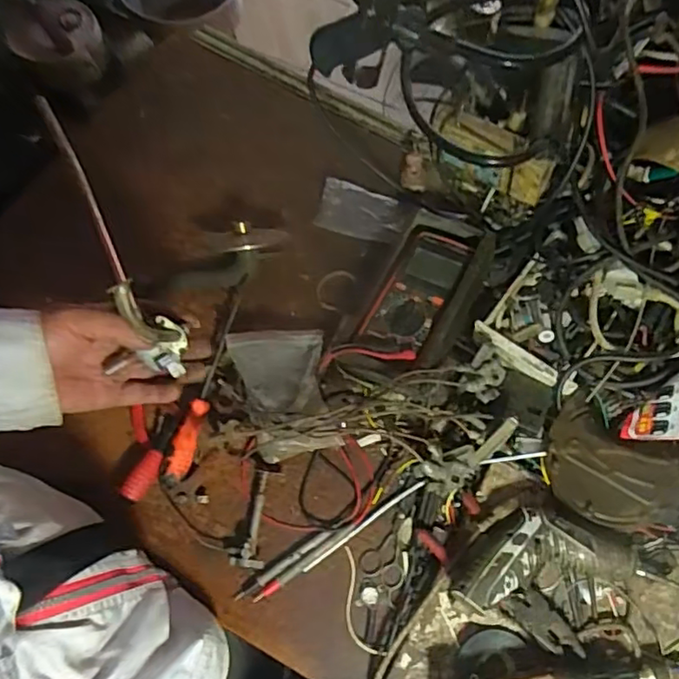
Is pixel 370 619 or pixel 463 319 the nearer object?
pixel 370 619

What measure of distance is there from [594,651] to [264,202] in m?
0.647

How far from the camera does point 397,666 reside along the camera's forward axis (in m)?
0.533

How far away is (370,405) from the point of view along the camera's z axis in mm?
587

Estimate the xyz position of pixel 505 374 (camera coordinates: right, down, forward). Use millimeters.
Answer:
(186, 39, 639)

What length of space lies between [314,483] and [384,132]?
469 mm

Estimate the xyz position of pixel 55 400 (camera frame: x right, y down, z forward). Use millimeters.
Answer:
(-219, 53, 519)

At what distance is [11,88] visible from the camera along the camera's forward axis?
5.921 feet

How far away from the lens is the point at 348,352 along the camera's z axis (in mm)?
650

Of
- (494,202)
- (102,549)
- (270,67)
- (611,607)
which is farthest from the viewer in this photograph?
(270,67)

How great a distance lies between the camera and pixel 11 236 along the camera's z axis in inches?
74.09

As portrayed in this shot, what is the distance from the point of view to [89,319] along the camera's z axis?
501 millimetres

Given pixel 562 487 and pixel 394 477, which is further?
pixel 394 477

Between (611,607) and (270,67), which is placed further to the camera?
(270,67)

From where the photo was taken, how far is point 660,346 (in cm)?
59.5

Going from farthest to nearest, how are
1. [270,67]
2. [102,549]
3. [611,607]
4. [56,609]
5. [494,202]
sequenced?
[270,67] > [494,202] > [611,607] > [102,549] > [56,609]

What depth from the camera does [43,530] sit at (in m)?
0.446

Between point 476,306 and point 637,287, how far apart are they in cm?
18.5

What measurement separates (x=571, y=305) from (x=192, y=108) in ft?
1.758

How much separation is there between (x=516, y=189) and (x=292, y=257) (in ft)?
0.901

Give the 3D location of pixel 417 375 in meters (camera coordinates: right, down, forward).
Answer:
(0.084, 0.039, 0.616)

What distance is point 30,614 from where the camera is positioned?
0.405 metres

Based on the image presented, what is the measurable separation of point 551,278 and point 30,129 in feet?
5.073
